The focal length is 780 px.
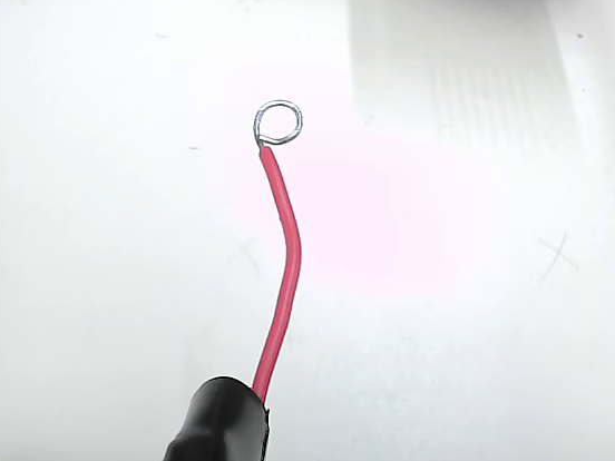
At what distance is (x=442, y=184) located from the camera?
0.270m

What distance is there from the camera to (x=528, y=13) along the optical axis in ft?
1.020

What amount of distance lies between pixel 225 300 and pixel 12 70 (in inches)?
5.35

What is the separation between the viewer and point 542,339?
0.244 metres

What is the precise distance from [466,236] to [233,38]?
121 millimetres

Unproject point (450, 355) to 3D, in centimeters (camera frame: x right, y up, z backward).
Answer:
(4.6, -4.0, -24.1)

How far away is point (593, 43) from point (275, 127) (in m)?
0.146

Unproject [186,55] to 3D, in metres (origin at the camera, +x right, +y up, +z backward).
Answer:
(-0.048, 0.069, -0.292)

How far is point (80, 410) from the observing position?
228 millimetres

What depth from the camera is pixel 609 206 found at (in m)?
0.269

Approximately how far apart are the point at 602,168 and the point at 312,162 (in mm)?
112

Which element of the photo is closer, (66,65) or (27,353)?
(27,353)

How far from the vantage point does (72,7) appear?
0.304 meters

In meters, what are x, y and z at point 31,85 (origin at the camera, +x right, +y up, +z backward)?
(-0.110, 0.059, -0.284)

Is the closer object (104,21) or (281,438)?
(281,438)

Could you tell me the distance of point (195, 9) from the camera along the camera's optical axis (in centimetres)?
30.4

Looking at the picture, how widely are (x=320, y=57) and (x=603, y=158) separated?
0.118m

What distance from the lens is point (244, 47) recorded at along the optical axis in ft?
0.968

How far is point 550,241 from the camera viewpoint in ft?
0.856

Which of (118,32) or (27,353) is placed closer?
(27,353)

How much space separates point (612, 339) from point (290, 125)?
0.139 metres
